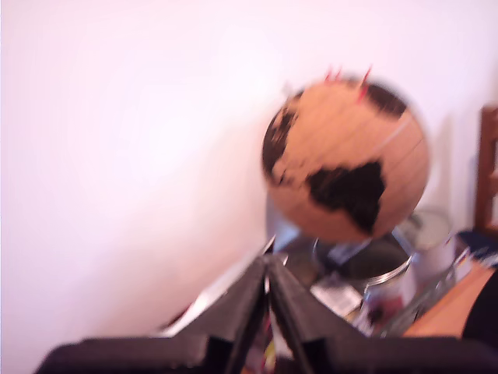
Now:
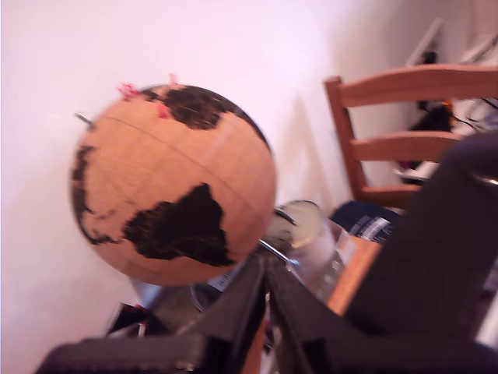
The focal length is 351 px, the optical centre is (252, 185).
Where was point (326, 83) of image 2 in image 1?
[483, 111]
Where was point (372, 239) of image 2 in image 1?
[488, 270]
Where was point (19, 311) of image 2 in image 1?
[191, 224]
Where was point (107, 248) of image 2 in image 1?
[284, 192]
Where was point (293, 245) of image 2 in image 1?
[414, 246]
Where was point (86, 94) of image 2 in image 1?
[282, 76]
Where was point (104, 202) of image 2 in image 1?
[296, 157]
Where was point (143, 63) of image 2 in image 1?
[328, 60]
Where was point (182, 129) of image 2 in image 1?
[370, 115]
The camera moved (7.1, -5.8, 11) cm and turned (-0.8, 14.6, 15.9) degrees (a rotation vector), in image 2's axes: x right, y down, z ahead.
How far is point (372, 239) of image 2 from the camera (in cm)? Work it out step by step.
Same point in image 1: (488, 270)
Lens distortion: small
With the camera's turn undone = (488, 270) rotated by (0.8, -14.6, -15.9) degrees = (387, 207)
Shift in y = 207 - 239 = -32 px
Pixels from centre = 207 - 185 = 22 px
Depth = (focal length * move down - pixels from centre * move ahead) / shift = (351 * (-5.8) - 22 * 11) / (-32) = (-2035.8 - 242) / (-32) = -2277.8 / (-32) = 71.2 cm
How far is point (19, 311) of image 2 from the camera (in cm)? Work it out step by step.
Same point in image 1: (191, 224)
Lens distortion: small
With the camera's turn undone = (191, 224) rotated by (0.8, -14.6, -15.9) degrees = (108, 251)
Shift in x = 108 - 19 = 89 px
Pixels from centre = 108 - 252 = -144 px
Depth = (focal length * move right - pixels from centre * move ahead) / shift = (351 * 7.1 - (-144) * 11) / 89 = (2492.1 - (-1584)) / 89 = 4076.1 / 89 = 45.8 cm
